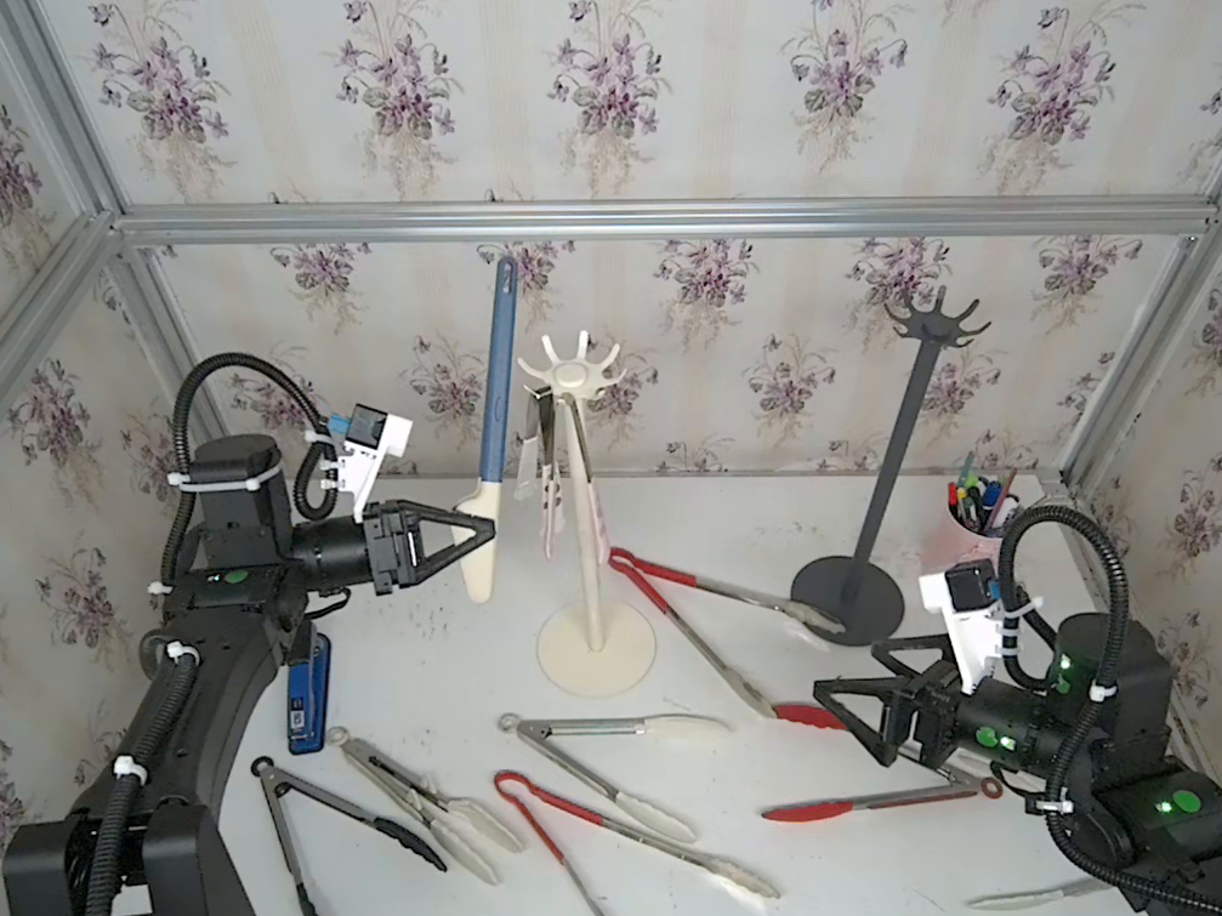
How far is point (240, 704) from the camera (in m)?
0.550
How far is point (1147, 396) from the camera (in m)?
1.137
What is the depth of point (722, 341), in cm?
112.7
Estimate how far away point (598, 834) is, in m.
0.907
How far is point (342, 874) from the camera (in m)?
0.878
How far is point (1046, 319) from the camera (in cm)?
110.6
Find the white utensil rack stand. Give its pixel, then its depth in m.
(592, 655), 1.044 m
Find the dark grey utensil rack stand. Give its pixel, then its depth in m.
(856, 599), 1.091 m
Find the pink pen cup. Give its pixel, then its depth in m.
(977, 504), 1.044 m
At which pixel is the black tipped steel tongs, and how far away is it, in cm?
(279, 777), 93.2 cm
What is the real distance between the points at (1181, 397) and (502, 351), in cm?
84.1
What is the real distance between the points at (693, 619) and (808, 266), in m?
0.446
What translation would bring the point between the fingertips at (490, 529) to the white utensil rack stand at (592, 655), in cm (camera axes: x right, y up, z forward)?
7.1, -13.8, 29.8
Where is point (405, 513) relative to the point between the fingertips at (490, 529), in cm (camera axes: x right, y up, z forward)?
-6.0, 1.1, -4.5
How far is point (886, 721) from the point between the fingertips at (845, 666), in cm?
8.7
